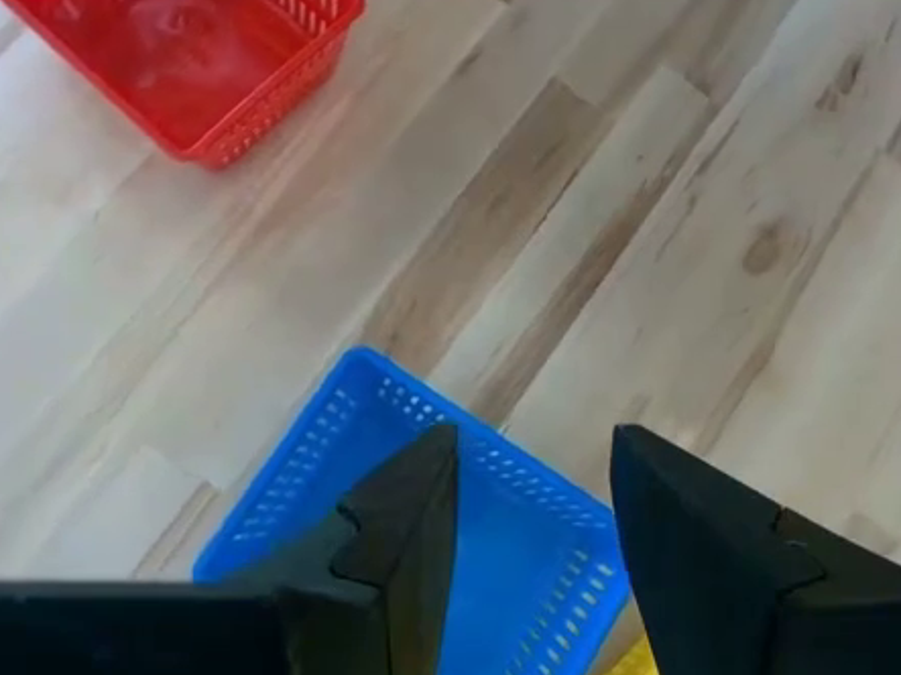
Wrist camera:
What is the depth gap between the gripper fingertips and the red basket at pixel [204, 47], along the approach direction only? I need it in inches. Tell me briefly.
Estimated 10.8 inches.

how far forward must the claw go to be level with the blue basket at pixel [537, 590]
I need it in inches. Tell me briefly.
Approx. 6.7 inches.

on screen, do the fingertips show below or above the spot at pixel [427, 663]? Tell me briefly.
The fingertips appear above the spot at pixel [427, 663] in the camera image.

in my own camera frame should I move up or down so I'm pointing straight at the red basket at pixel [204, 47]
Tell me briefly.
Up, toward the red basket at pixel [204, 47].

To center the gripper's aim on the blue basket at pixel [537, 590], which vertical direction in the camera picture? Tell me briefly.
Down, in the camera frame.

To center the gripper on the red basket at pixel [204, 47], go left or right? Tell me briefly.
Easy: left.

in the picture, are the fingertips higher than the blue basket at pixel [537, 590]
Yes.

